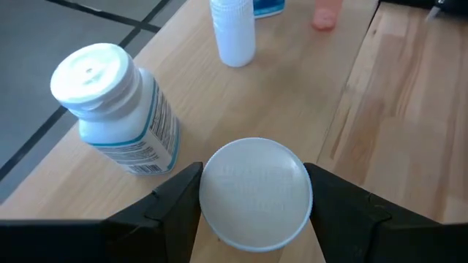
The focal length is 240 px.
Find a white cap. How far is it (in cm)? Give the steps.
Pixel: (93, 74)
Opposite edges: (55, 97), (128, 55)
Span in the image = sqrt((128 - 55)^2 + (97 - 55)^2) = 84 px
Physical span ≈ 3.9 cm
Depth = focal length * physical span / span in the image = 240 * 3.9 / 84 = 11.1 cm
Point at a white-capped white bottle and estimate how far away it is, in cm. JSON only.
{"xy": [107, 90], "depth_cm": 10.9}
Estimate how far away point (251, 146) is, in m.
0.104
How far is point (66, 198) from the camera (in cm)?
17.2
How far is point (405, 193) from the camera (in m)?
0.287
